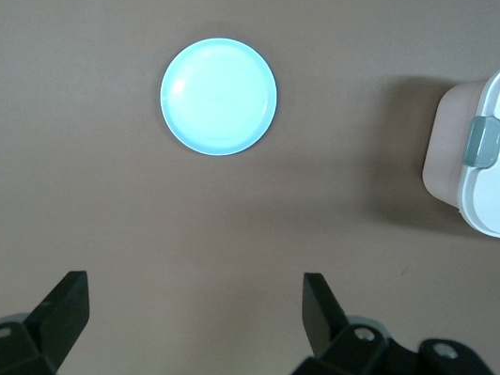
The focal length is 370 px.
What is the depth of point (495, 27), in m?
0.60
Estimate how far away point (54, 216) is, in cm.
61.7
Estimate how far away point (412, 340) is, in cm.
66.2
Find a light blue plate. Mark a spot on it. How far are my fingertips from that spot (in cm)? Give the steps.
Where the fingertips would meet: pixel (195, 293), depth: about 16.4 cm
Light blue plate: pixel (218, 87), depth: about 59.3 cm
Forward = object depth - fingertip depth = 59.3 - 16.4 = 42.9 cm
Right of the fingertips: about 1.1 cm
Down from the fingertips: about -17.2 cm
Total distance = sqrt(forward^2 + right^2 + down^2) = sqrt(42.9^2 + 1.1^2 + (-17.2)^2) = 46.2 cm
